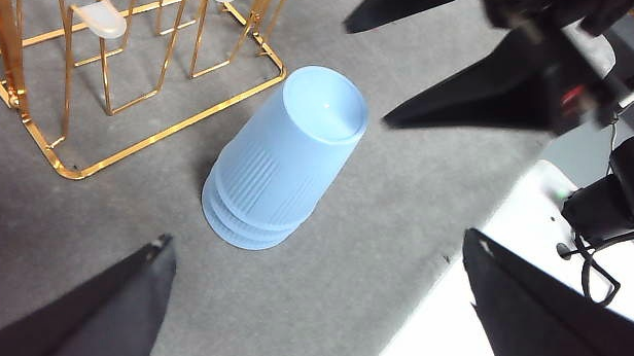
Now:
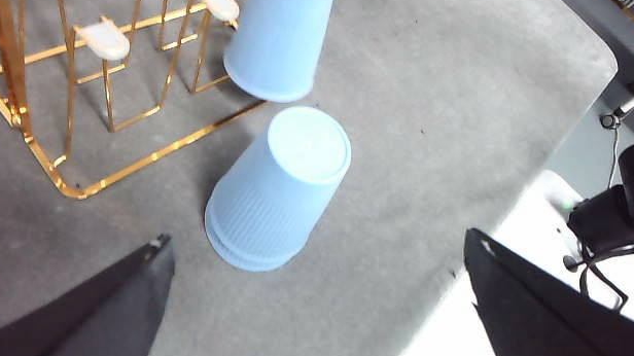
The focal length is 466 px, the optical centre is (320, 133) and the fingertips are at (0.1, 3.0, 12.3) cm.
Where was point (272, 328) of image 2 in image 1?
[266, 309]
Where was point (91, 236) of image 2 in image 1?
[88, 216]
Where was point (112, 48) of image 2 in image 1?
[110, 28]
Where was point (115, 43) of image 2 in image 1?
[113, 23]
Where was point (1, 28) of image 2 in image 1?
out of view
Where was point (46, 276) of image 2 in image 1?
[44, 254]
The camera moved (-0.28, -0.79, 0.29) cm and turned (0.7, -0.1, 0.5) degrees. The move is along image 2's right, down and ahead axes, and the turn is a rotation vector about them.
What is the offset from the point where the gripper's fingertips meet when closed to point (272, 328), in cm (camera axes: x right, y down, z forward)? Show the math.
Same point in image 1: (266, 309)
Lens distortion: small
Without the rotation = (266, 309) rotated by (-0.7, 0.1, -0.5) degrees = (268, 316)
Disparity in y = 316 - 328 = -12 px
Pixels from centre = 316 - 133 = 183 px
Depth = (focal length · move down - pixels from centre · move ahead) / disparity = (466 · (-0.79) - 183 · 0.29) / (-12) = (-368.14 - 53.07) / (-12) = -421.21 / (-12) = 35.1 cm
Right of the camera = (x - centre x) · depth / focal length = (272 - 320) · 35.1 / 466 = -3.6 cm
Down from the camera = (y - centre y) · depth / focal length = (328 - 133) · 35.1 / 466 = 14.7 cm
From the fingertips = (right, down, depth) - fingertips = (-3.6, 14.7, 35.1) - (0.1, 3.0, 12.3) = (-3.7, 11.7, 22.8) cm
If I closed now, would that point be between the fingertips? no
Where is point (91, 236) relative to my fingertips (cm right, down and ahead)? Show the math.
Same point in image 1: (88, 216)
Lens distortion: small
Without the rotation = (88, 216) rotated by (-0.7, 0.1, -0.5) degrees = (89, 224)
Disparity in y = 224 - 236 = -12 px
Pixels from centre = 224 - 133 = 91 px
Depth = (focal length · move down - pixels from centre · move ahead) / disparity = (466 · (-0.79) - 91 · 0.29) / (-12) = (-368.14 - 26.39) / (-12) = -394.53 / (-12) = 32.9 cm
Right of the camera = (x - centre x) · depth / focal length = (91 - 320) · 32.9 / 466 = -16.2 cm
Down from the camera = (y - centre y) · depth / focal length = (236 - 133) · 32.9 / 466 = 7.3 cm
From the fingertips = (right, down, depth) - fingertips = (-16.2, 7.3, 32.9) - (0.1, 3.0, 12.3) = (-16.3, 4.3, 20.6) cm
If I closed now, would that point be between the fingertips? no
